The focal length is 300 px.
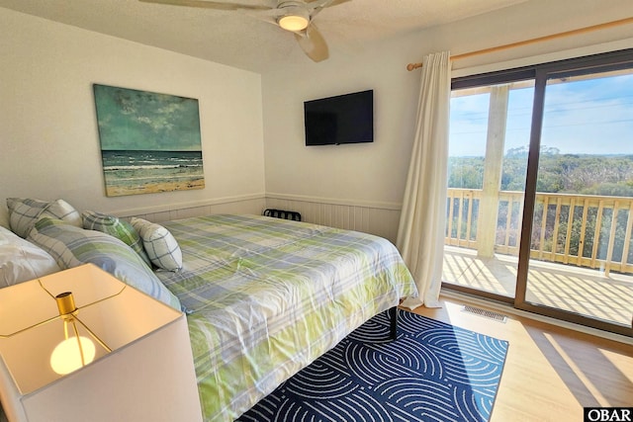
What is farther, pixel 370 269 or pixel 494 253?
pixel 494 253

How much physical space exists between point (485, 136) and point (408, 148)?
3.10ft

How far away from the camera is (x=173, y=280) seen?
154cm

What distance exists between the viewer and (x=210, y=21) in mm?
2428

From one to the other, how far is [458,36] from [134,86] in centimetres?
293

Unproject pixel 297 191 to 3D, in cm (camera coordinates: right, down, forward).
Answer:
(-25, -25, 386)

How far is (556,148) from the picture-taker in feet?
8.10

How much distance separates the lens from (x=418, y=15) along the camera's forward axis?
7.89ft

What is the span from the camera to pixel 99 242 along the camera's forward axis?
3.94ft

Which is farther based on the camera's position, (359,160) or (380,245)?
(359,160)

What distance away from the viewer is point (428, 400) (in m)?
1.66

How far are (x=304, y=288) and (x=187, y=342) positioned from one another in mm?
972

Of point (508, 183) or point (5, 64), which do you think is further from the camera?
point (508, 183)

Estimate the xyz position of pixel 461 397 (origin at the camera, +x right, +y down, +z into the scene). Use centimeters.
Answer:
(80, 103, 167)

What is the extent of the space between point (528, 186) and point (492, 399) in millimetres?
1637

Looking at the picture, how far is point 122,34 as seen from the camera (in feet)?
8.67

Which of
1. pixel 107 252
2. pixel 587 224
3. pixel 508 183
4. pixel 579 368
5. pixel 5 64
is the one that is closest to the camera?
pixel 107 252

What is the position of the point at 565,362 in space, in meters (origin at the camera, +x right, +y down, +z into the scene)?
(1.59, 0.97, 1.94)

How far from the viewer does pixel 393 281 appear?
209cm

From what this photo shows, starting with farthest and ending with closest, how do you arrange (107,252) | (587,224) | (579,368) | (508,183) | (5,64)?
1. (508,183)
2. (587,224)
3. (5,64)
4. (579,368)
5. (107,252)

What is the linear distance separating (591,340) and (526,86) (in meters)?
2.20

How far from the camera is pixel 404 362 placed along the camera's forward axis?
197 cm

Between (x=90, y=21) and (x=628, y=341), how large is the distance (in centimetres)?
464
